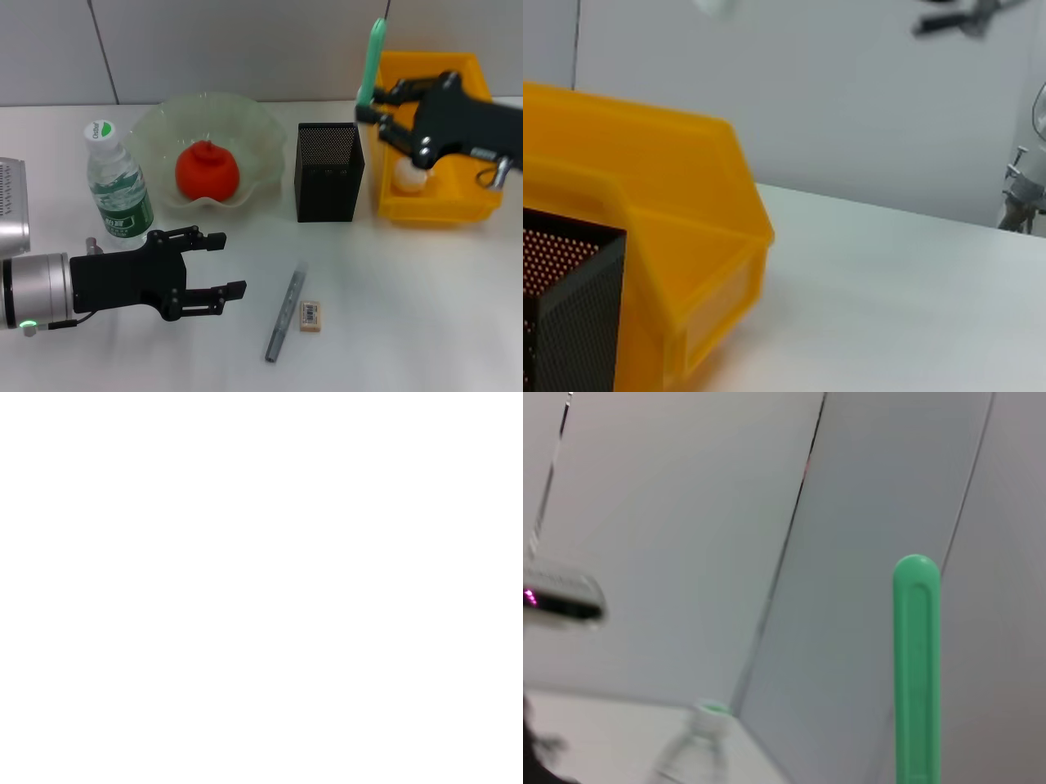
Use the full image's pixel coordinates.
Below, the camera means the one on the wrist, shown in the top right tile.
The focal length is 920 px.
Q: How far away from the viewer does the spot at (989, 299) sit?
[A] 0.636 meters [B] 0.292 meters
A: [A]
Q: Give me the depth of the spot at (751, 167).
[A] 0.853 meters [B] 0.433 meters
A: [A]
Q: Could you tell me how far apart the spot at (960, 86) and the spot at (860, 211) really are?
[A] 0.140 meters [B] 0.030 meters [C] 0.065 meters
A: [A]
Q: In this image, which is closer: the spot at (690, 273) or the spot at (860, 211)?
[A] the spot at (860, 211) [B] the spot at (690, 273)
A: [B]
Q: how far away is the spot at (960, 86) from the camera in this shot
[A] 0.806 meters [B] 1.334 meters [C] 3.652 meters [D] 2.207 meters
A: [A]
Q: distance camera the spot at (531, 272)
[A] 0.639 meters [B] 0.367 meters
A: [B]
